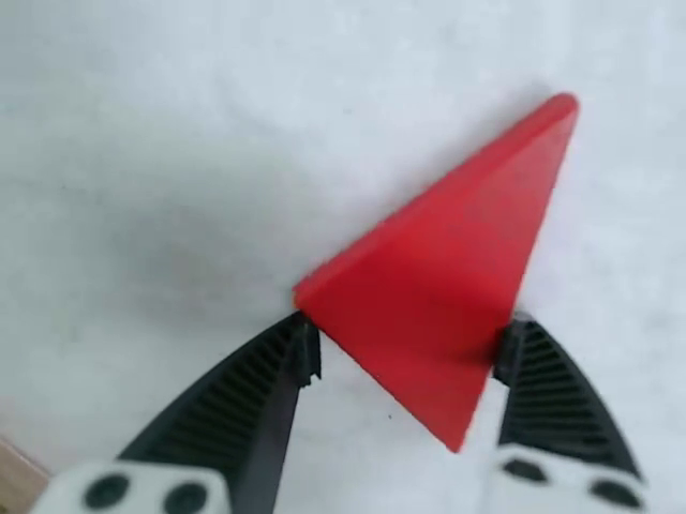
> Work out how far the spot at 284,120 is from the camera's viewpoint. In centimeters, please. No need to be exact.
10cm
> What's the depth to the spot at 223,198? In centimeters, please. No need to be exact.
10cm
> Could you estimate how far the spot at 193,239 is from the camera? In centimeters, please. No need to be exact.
11cm
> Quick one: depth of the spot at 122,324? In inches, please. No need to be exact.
5in
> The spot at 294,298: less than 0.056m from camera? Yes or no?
no
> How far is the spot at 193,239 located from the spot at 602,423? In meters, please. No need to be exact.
0.09m
